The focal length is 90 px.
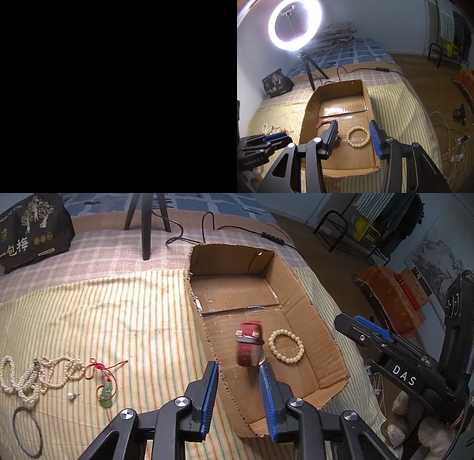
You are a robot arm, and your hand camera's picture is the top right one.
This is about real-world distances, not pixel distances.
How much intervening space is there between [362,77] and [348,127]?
0.25m

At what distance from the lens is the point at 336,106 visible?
30.1 centimetres

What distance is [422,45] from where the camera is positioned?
120.4 centimetres

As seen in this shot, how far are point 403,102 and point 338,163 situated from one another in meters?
0.26

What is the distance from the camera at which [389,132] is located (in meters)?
0.21

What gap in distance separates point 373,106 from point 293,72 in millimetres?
782

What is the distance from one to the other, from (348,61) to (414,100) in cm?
50.0

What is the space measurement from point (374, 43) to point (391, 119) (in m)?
1.02

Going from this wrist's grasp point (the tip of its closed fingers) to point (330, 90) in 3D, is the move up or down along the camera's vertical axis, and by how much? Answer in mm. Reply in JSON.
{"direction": "up", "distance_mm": 63}

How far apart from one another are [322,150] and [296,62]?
1208 millimetres

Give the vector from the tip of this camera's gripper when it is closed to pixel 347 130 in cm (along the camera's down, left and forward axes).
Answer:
(5.0, 1.7, 11.0)

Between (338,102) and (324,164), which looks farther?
(338,102)

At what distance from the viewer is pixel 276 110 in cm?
34.9

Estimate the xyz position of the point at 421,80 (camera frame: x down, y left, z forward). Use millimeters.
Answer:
(-210, -807, 845)

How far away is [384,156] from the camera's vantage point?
6.4cm

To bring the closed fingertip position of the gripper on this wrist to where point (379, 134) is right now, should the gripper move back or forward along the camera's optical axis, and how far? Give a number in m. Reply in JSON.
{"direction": "back", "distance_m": 0.042}

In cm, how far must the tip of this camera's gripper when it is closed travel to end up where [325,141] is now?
6.0

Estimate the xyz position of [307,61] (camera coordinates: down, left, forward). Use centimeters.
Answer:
(-16.7, 20.5, 34.8)

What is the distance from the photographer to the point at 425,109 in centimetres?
59.6

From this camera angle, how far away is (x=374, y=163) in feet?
0.54

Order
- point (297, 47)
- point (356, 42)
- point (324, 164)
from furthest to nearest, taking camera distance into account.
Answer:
point (356, 42) → point (297, 47) → point (324, 164)

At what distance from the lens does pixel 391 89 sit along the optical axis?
12.41 inches

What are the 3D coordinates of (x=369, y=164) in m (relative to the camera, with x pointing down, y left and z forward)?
(0.149, -0.037, 0.167)

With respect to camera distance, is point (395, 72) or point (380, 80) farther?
point (395, 72)

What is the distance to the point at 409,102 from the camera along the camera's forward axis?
26.4cm

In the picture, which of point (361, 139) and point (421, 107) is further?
point (421, 107)

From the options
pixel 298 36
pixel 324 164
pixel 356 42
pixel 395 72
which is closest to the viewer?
pixel 324 164
